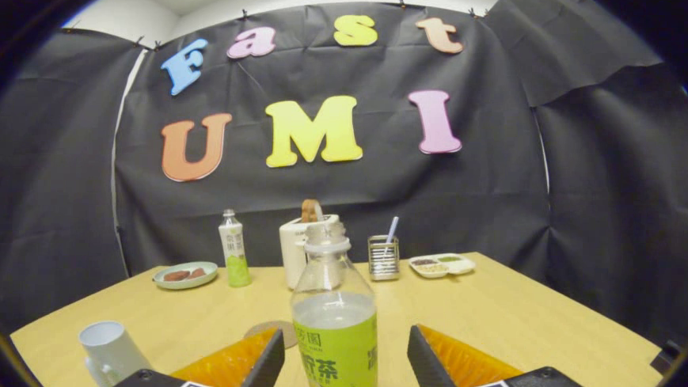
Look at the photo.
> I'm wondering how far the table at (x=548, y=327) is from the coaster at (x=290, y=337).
The coaster at (x=290, y=337) and the table at (x=548, y=327) sit about 40.1 cm from each other.
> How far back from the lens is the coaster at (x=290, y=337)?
The camera is separated from the coaster at (x=290, y=337) by 31.0 cm.
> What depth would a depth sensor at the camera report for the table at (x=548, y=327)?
The table at (x=548, y=327) is at a depth of 23.3 cm.
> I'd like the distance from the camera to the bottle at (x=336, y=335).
The camera sees the bottle at (x=336, y=335) at a depth of 13.8 cm.
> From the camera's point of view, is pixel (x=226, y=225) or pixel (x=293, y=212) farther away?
Out of pixel (x=293, y=212) and pixel (x=226, y=225), the one further from the camera is pixel (x=293, y=212).
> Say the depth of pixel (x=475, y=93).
Seen from the camera, pixel (x=475, y=93) lies at a depth of 87.4 cm.
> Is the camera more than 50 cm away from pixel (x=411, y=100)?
Yes
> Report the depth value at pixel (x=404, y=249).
The camera's distance to pixel (x=404, y=249) comes out to 85.6 cm.
